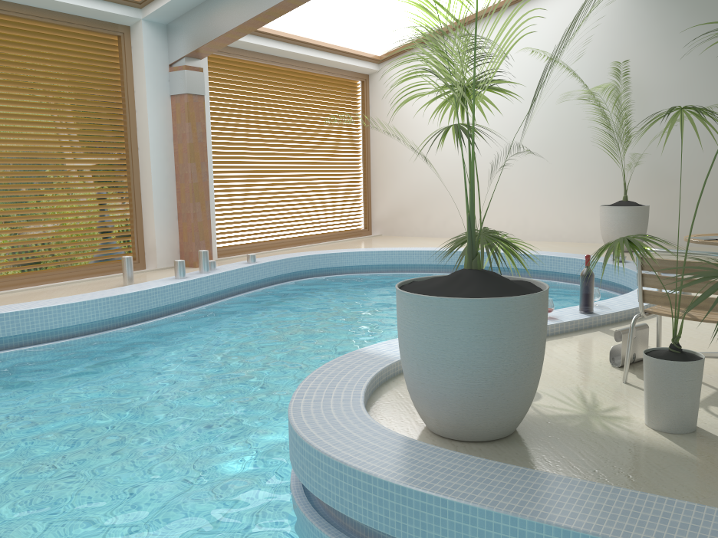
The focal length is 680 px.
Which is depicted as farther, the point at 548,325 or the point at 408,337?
the point at 548,325

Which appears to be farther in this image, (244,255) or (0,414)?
(244,255)

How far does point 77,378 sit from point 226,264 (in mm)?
3692

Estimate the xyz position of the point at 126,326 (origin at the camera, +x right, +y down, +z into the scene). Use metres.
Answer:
(-2.21, 0.55, 6.49)

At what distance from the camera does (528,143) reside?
1120 centimetres

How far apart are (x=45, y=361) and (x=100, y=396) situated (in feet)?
3.91

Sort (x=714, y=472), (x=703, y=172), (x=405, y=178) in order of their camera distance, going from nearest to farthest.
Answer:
(x=714, y=472)
(x=703, y=172)
(x=405, y=178)

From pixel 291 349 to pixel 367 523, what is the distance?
3162 mm

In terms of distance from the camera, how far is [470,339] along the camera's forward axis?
2682 mm

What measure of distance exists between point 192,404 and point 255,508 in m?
1.50

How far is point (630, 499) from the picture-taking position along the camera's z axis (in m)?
2.18

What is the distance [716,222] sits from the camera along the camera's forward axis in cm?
980

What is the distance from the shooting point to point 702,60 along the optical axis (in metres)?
9.65

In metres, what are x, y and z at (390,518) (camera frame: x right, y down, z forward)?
(0.11, 0.87, 2.37)

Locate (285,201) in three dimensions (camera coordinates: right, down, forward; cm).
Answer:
(-122, -113, 1135)

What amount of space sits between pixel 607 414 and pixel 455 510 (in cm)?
128

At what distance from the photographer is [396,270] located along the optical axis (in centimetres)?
981

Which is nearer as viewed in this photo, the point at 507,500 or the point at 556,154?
the point at 507,500

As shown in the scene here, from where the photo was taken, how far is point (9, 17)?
7.38 m

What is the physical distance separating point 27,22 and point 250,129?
361 centimetres

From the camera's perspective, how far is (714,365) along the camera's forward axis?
394cm

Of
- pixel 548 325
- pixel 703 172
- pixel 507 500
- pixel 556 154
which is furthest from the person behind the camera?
pixel 556 154

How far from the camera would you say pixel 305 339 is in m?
5.88
